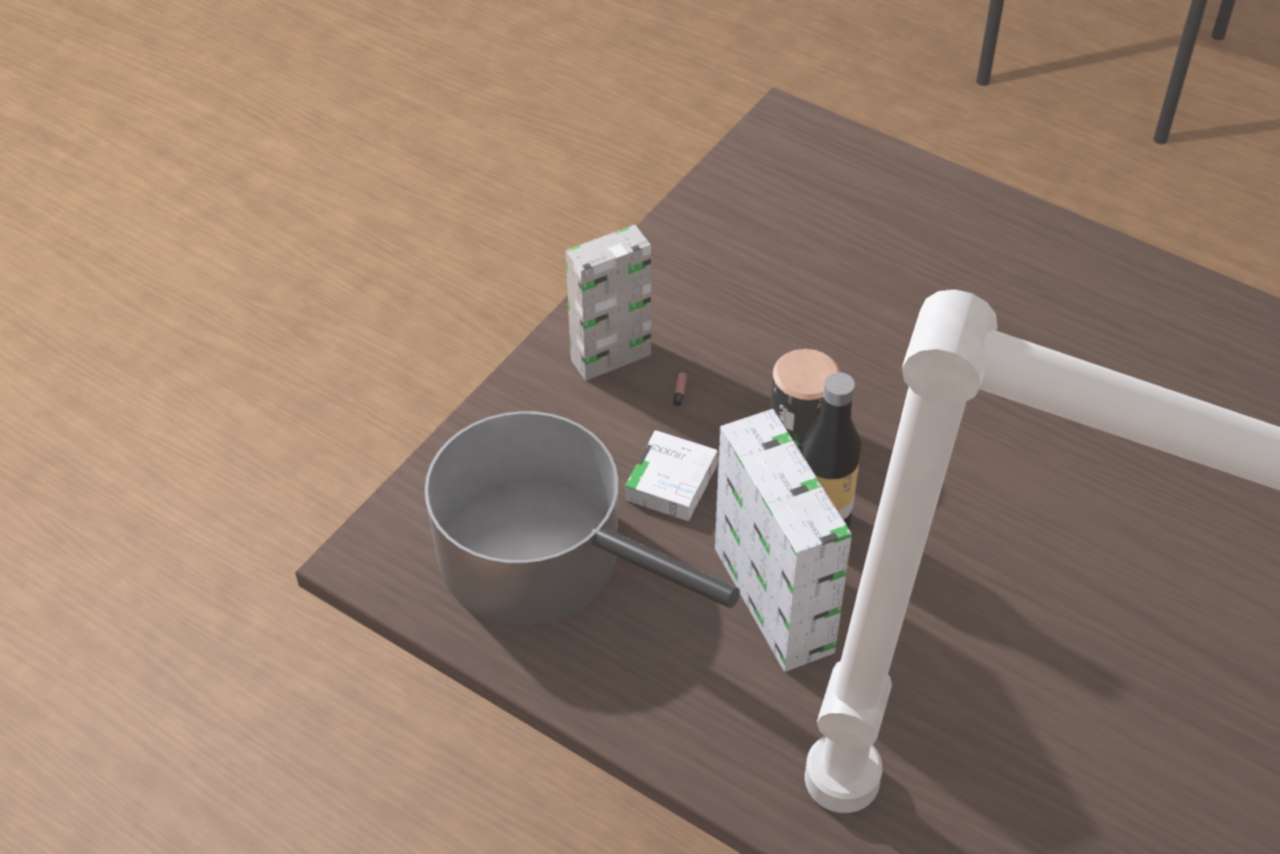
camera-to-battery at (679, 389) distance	2.07 meters
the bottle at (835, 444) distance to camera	1.82 meters
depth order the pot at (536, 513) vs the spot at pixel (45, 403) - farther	the spot at pixel (45, 403)
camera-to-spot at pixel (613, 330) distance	2.06 meters
